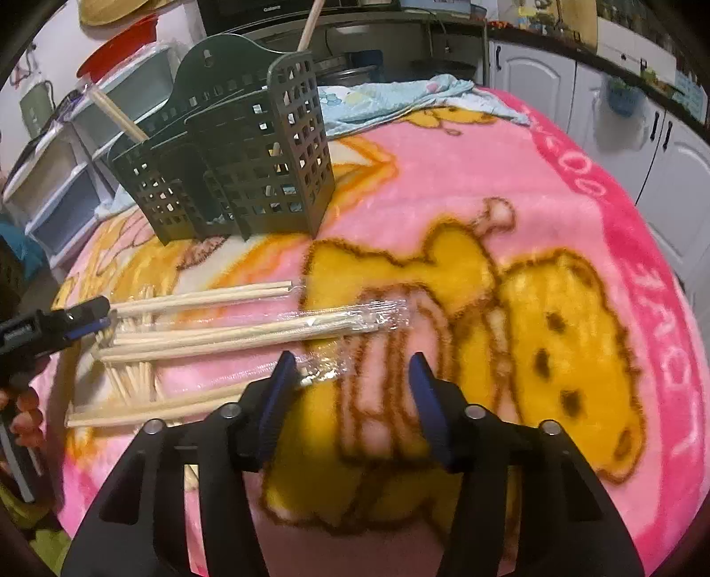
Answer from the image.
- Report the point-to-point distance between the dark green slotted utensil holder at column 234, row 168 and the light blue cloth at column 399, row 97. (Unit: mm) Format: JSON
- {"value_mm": 288}
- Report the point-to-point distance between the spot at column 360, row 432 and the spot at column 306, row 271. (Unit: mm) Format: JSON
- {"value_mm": 100}
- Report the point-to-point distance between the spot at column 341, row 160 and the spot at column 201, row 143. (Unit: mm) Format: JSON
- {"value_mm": 146}
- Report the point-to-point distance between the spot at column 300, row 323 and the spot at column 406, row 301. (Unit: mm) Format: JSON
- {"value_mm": 57}
